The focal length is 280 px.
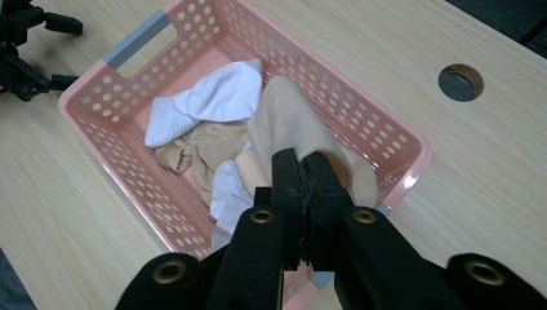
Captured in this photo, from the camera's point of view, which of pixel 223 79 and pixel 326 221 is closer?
pixel 326 221

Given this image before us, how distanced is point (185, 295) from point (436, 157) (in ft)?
1.050

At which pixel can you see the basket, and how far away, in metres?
(122, 155), 0.295 metres

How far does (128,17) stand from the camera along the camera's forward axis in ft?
1.319

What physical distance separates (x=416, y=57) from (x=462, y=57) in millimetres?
53

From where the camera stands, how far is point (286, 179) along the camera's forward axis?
88 mm

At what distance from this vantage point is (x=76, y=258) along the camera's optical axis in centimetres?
31.4

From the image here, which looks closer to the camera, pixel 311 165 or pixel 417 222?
pixel 311 165

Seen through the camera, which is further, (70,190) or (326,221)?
(70,190)

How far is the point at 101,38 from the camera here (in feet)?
1.305

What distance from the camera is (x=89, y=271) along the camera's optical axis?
0.308m

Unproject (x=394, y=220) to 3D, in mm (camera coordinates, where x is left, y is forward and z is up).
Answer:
(-126, 290, -68)

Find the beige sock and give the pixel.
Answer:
(291, 122)

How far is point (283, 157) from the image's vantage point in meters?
0.112

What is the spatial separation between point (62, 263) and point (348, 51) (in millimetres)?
418

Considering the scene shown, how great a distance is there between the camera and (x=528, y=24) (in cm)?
101.2

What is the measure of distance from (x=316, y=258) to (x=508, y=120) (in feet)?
1.119

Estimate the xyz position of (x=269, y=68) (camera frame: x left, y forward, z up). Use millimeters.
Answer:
(5, 347, 106)

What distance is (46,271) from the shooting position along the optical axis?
314 millimetres
